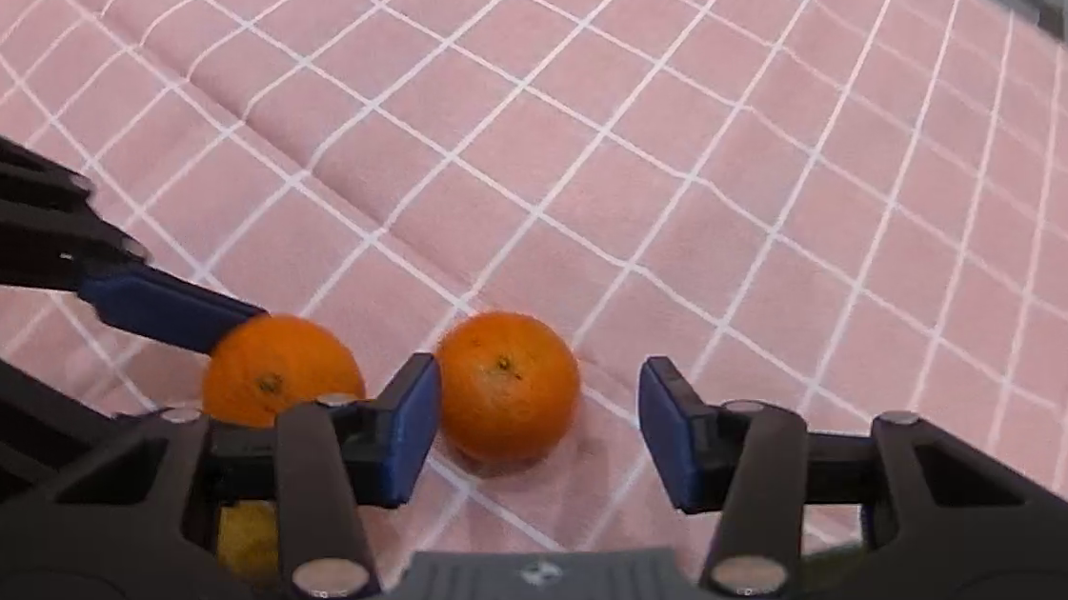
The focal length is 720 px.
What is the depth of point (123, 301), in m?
0.15
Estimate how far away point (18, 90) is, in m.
0.26
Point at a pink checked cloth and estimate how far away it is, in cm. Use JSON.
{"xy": [401, 35], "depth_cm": 29.0}
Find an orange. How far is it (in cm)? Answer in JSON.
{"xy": [507, 370], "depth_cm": 18.2}
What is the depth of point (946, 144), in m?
0.29
